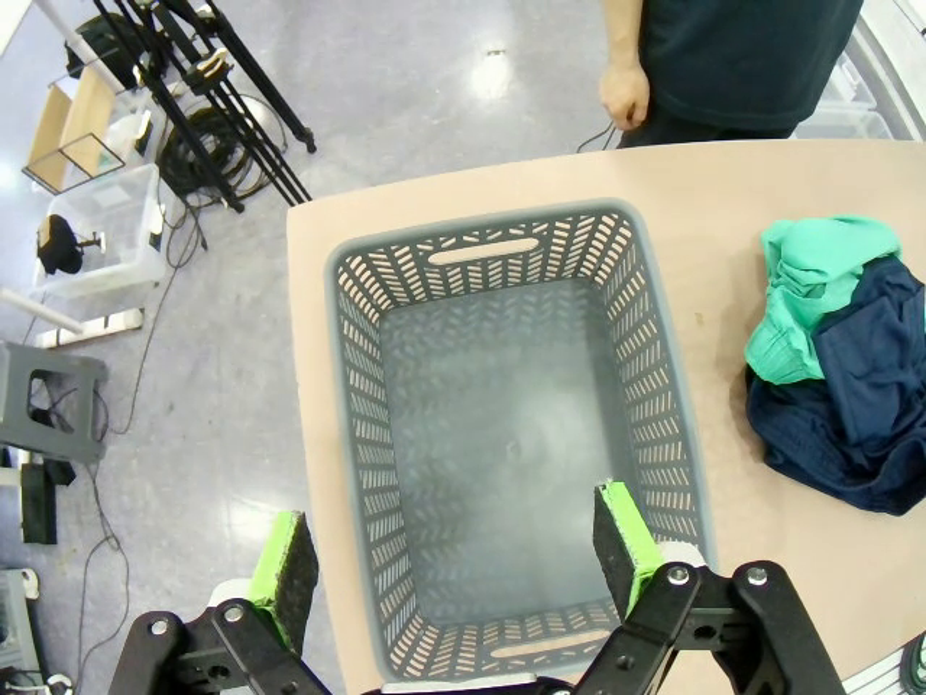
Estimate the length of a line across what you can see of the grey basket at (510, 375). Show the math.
Actual size ~ 22.1 cm
Opposite edges: (352, 467), (692, 421)
Apparent size = sqrt((692 - 352)**2 + (467 - 421)**2) = 343 px
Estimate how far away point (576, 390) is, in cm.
43.9
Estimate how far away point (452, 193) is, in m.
0.493
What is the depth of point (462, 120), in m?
1.508
